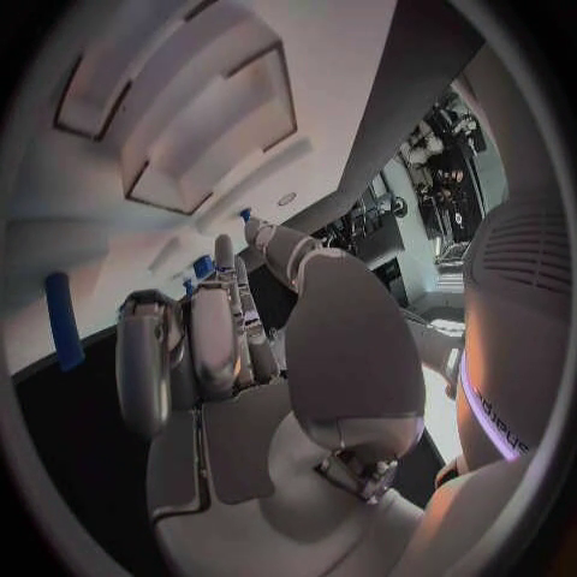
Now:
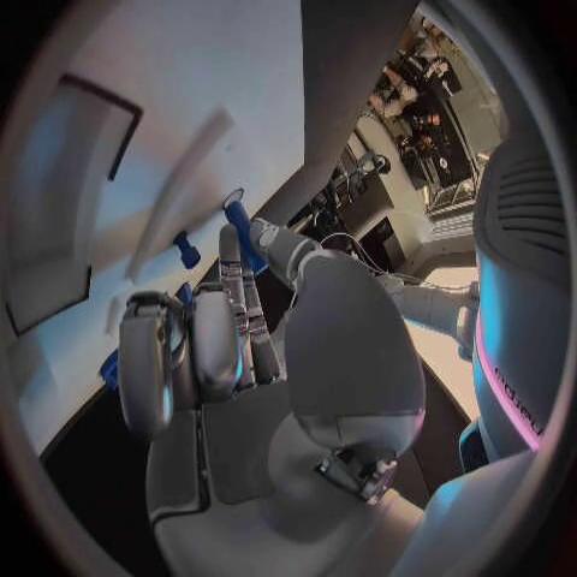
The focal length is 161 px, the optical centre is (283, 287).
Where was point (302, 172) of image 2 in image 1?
[334, 196]
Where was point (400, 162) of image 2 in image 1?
[417, 209]
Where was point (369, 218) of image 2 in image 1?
[379, 255]
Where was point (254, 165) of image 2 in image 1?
[307, 180]
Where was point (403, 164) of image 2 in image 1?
[419, 211]
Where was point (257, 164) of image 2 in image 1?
[309, 180]
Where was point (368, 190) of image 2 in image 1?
[382, 228]
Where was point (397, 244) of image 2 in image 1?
[402, 288]
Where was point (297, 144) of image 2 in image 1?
[337, 174]
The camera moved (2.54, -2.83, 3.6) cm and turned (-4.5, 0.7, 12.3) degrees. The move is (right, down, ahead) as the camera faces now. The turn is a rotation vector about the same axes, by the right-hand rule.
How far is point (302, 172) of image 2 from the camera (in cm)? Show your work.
In image 1: (334, 196)
Lens distortion: too large to triangulate
Depth by eye ≈ 22.4 cm
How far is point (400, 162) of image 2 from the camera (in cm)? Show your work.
In image 1: (417, 209)
Lens distortion: too large to triangulate
Depth by eye ≈ 197.2 cm
